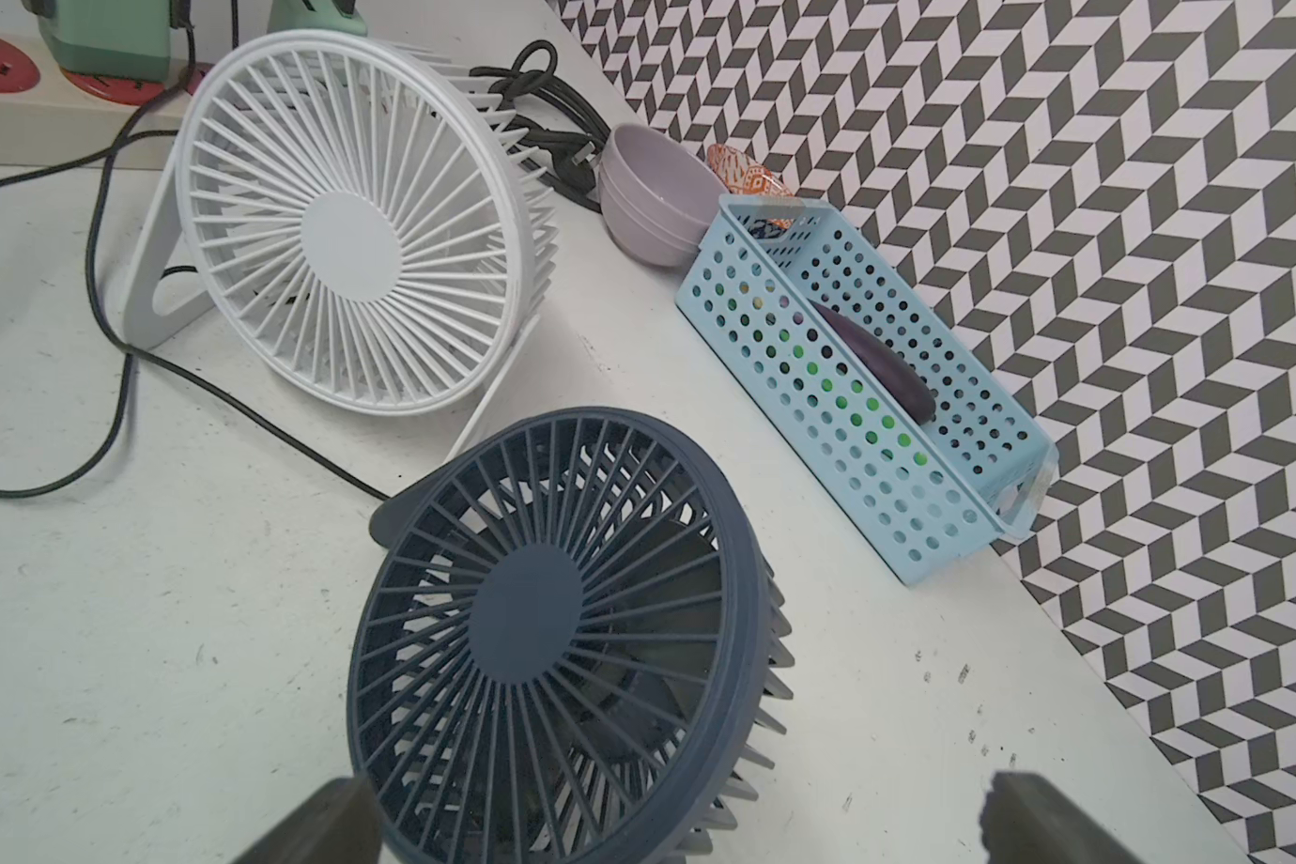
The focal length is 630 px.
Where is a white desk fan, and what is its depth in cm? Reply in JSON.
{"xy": [350, 226], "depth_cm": 23.0}
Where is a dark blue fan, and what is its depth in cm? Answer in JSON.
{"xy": [556, 655], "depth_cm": 16.5}
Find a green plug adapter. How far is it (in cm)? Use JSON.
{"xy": [108, 7], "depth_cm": 27.4}
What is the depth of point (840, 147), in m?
0.586
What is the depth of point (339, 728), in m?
0.215
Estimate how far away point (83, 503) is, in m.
0.216
